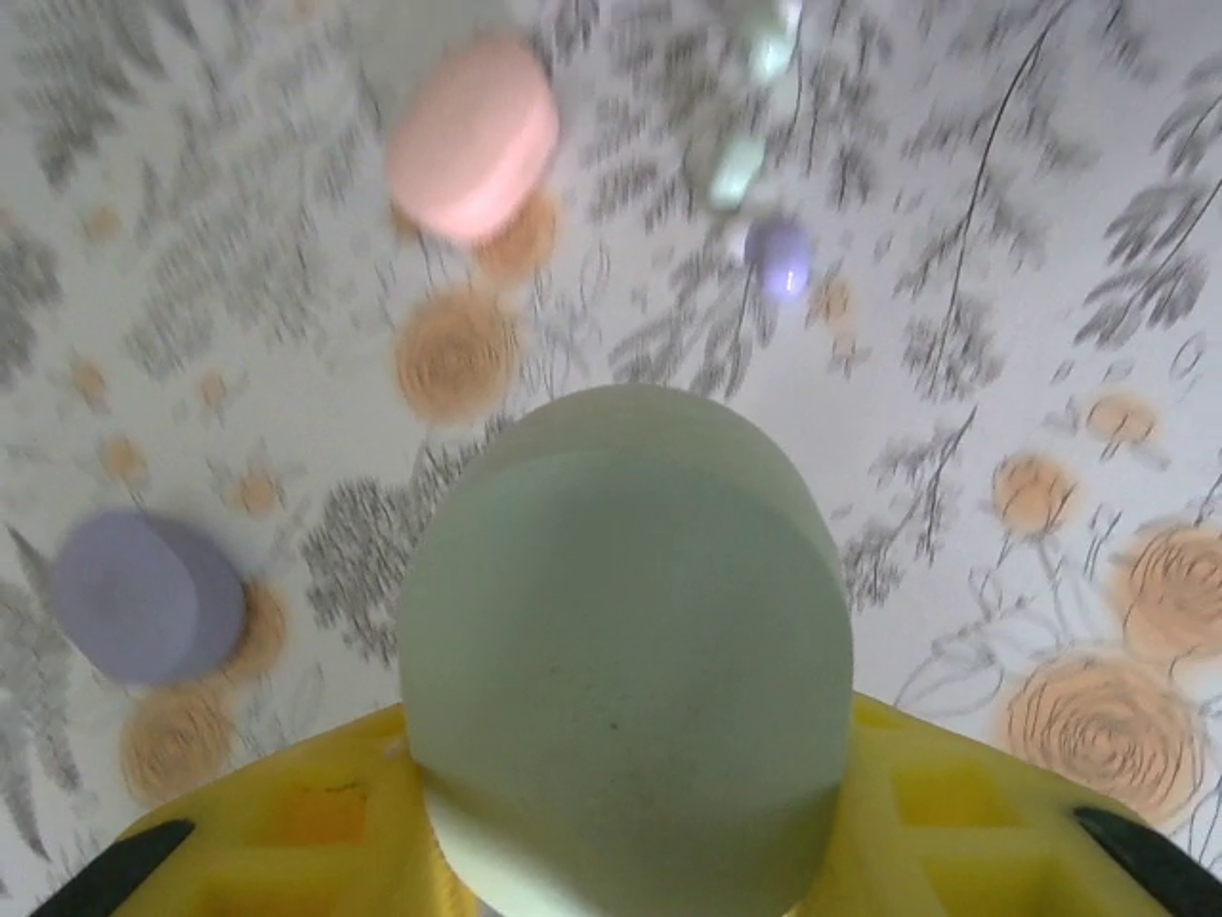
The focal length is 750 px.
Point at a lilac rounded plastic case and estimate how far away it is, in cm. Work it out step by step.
Position in the image: (147, 597)
Edges: (76, 525), (219, 668)
Size in pixels = sqrt((219 - 76)**2 + (668 - 525)**2) = 202 px
True size ~ 6.1 cm
Distance = focal length * true size / size in pixels = 750 * 6.1 / 202 = 22.6 cm
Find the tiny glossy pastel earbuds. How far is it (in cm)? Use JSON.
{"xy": [779, 255], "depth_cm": 19.2}
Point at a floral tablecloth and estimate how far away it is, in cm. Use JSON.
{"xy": [993, 325], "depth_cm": 18.9}
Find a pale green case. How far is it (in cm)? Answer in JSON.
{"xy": [621, 650], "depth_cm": 6.3}
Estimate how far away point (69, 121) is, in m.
0.293
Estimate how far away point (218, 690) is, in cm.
22.6
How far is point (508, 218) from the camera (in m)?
0.231
